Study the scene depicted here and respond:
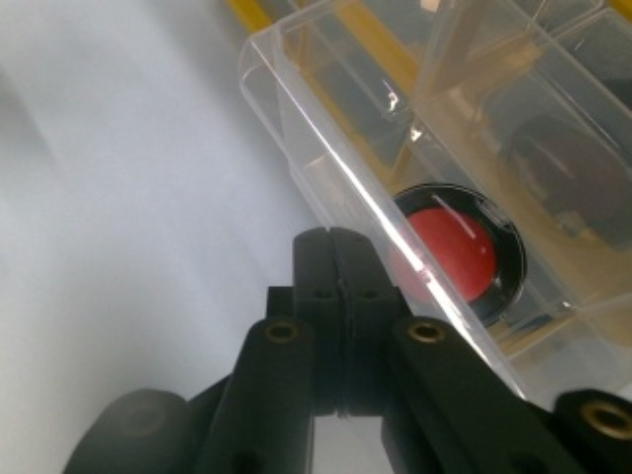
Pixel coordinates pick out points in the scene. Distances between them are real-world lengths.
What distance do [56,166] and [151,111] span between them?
85mm

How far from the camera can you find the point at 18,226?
30.1cm

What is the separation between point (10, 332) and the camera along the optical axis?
0.27m

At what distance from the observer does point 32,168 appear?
1.043 feet

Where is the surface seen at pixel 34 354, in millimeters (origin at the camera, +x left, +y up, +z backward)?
(185, -77, -270)

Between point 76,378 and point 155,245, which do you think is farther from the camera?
point 155,245

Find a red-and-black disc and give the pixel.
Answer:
[455,249]

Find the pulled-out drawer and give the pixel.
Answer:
(508,178)

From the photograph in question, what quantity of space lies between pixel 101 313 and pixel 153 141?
0.449 feet

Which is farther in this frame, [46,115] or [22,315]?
[46,115]

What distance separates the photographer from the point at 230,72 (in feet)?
1.17

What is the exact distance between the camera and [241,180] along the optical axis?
1.049 feet

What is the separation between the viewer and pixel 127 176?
0.32 metres

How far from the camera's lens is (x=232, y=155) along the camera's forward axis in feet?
1.07

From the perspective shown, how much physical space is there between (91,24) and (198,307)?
0.28 metres

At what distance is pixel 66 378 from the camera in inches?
10.47

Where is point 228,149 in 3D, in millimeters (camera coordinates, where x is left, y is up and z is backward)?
(68, 68, -329)

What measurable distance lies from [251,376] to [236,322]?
0.23 meters
